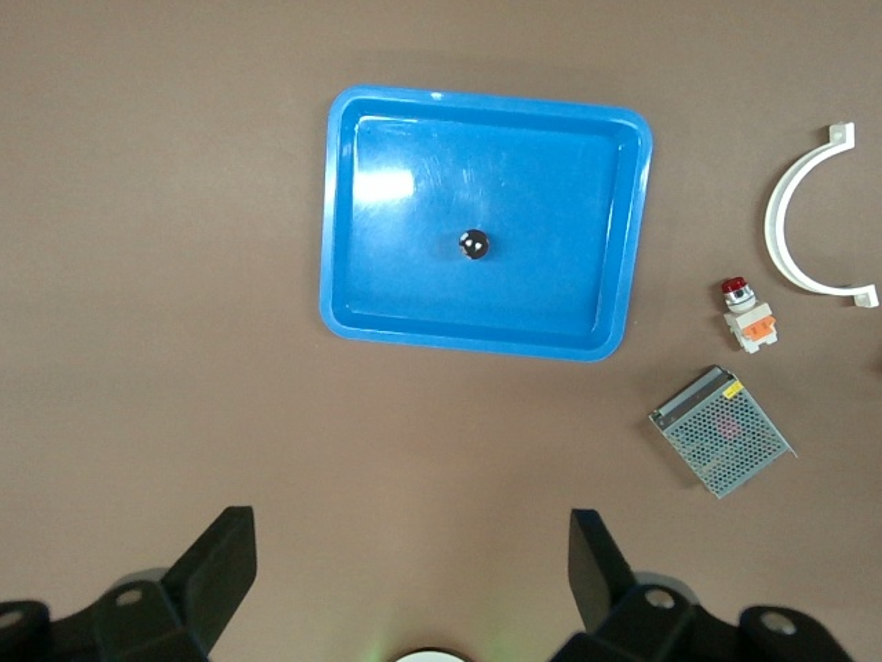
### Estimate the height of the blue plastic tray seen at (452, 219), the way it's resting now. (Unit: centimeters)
3.2 cm

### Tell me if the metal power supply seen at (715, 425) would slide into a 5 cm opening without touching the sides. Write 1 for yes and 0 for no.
0

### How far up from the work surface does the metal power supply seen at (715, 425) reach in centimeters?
3.8 cm

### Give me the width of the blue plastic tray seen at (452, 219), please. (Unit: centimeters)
32.9 cm

